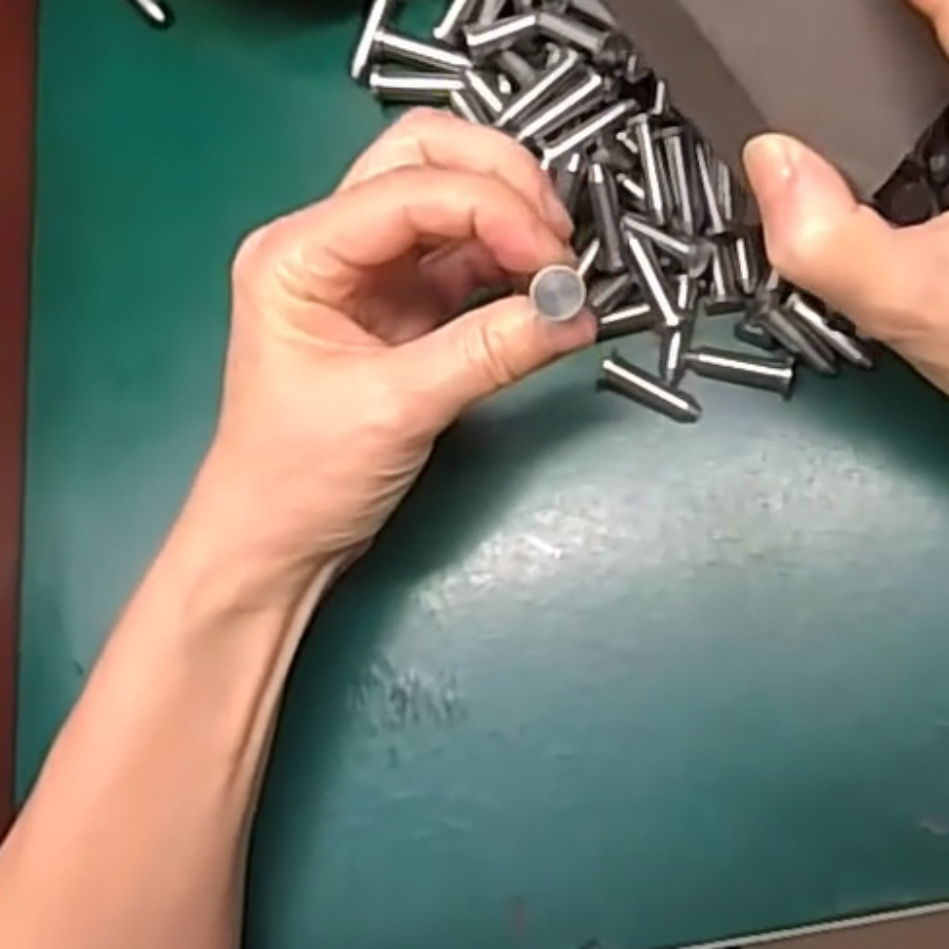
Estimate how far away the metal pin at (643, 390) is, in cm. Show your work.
Endpoints: (599, 368), (701, 413)
True size ~ 3.1 cm
Size in the image = sqrt((701 - 599)**2 + (413 - 368)**2) = 111 px
Focal length ~ 1160 px
Depth = focal length * true size / size in the image = 1160 * 3.1 / 111 = 32.4 cm
